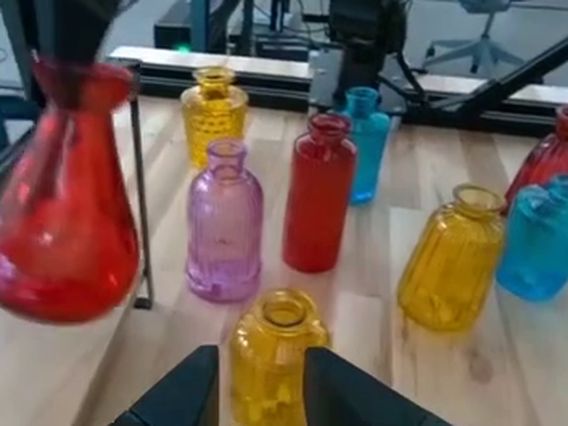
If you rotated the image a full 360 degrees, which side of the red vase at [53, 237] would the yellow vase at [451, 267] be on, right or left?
right
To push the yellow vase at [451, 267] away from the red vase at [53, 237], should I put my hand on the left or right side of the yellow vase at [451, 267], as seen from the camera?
left
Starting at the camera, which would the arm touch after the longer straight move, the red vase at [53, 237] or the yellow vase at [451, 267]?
the yellow vase
